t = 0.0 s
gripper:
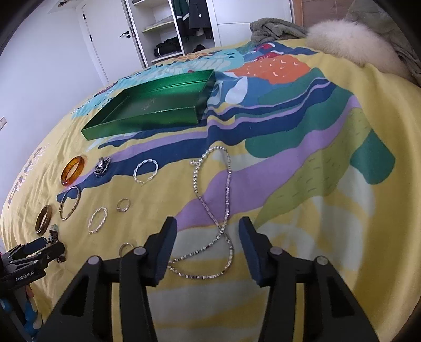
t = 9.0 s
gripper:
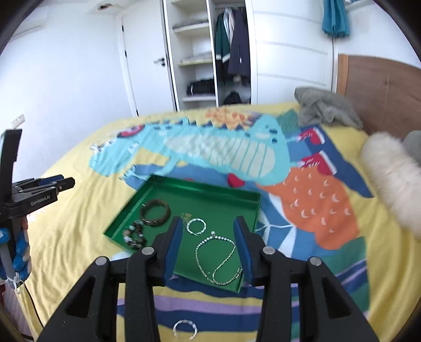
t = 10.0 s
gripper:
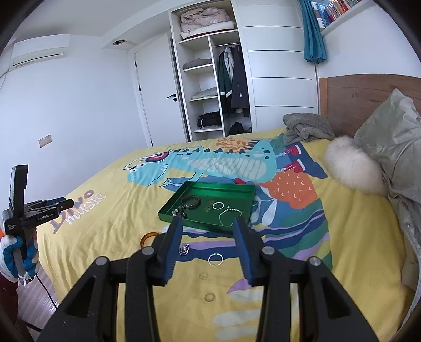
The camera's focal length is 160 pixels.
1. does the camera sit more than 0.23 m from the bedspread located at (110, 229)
Yes.
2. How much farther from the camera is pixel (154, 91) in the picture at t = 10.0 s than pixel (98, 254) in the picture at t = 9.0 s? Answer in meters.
1.840 m.
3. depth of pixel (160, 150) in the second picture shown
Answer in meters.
Roughly 0.599 m.
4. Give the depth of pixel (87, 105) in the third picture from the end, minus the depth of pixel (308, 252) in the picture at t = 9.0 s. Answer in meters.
0.373 m.
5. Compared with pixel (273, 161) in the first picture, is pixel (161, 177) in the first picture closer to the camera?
No.
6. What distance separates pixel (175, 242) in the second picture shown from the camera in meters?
Roughly 0.094 m.
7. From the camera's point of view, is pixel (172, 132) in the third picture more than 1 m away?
Yes.
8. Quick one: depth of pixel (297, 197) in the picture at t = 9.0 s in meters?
Roughly 0.339 m.
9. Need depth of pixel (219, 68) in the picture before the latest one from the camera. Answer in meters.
Roughly 1.202 m.
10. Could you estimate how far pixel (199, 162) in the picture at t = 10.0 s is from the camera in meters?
Roughly 0.911 m.
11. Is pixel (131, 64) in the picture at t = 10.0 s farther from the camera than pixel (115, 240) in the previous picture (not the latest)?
Yes.
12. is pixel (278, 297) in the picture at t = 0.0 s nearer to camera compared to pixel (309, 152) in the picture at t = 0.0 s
Yes.
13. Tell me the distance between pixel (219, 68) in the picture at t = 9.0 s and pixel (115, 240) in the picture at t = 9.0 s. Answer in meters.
Roughly 1.465 m.
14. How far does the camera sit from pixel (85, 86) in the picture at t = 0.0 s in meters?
Roughly 1.542 m.
